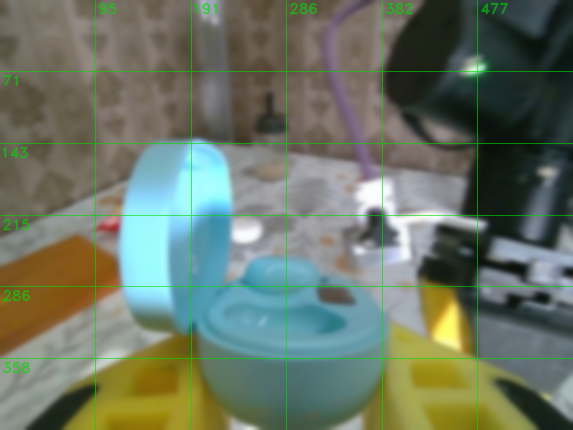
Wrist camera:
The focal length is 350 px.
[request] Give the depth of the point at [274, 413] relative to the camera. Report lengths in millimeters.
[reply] Along the camera's viewing axis, the point at [274, 413] is 57 mm out.
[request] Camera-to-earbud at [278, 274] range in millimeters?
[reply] The earbud at [278, 274] sits 87 mm from the camera.
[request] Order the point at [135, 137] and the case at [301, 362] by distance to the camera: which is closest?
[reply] In this photo, of the point at [135, 137] and the case at [301, 362], the one closer to the camera is the case at [301, 362].
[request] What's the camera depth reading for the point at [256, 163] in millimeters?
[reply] In camera coordinates, the point at [256, 163] has a depth of 631 mm.
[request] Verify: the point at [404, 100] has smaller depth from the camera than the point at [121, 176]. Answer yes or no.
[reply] Yes
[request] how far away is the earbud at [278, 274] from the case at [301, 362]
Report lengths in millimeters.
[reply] The case at [301, 362] and the earbud at [278, 274] sit about 34 mm from each other.
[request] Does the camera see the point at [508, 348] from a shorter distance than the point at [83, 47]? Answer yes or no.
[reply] Yes
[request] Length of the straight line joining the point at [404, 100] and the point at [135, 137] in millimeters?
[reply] The distance of the point at [404, 100] from the point at [135, 137] is about 606 mm.
